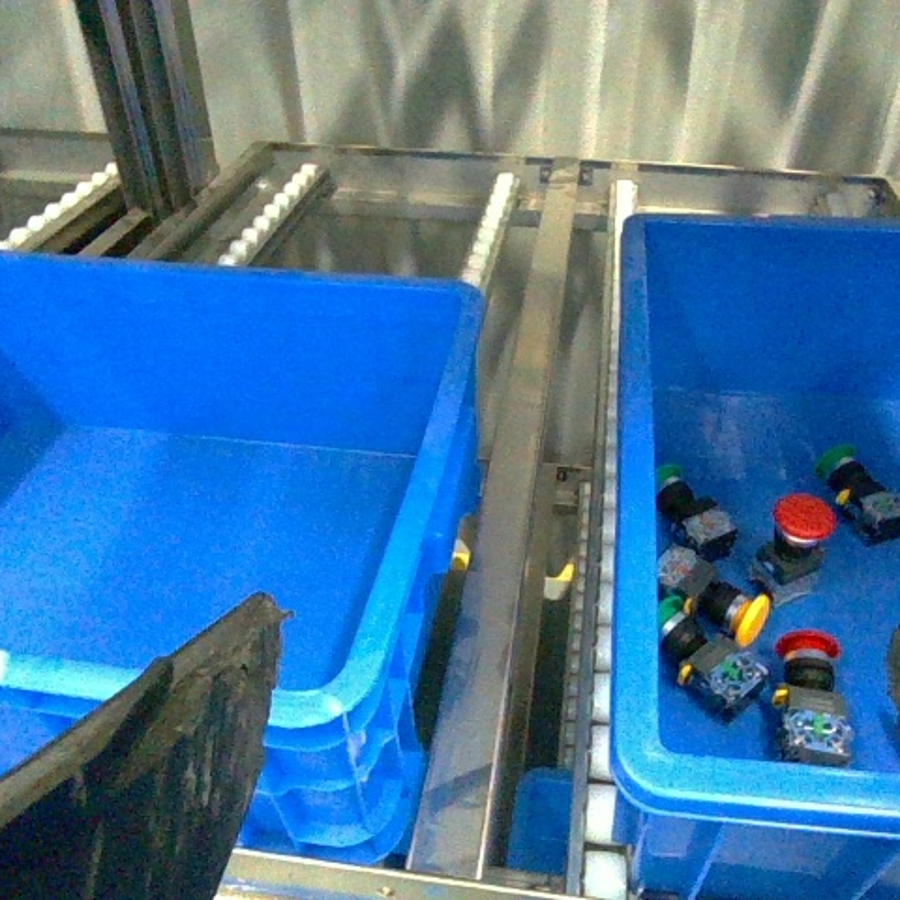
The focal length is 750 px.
What depth would a depth sensor at the camera report for the red cap at (805, 516)?
(a) 22 cm (b) 14 cm (c) 33 cm (d) 51 cm
Answer: d
Where is the red cap at (805, 516) left-right relative to the gripper fingers, and how far?
(a) 19 cm right (b) 19 cm left
Answer: a
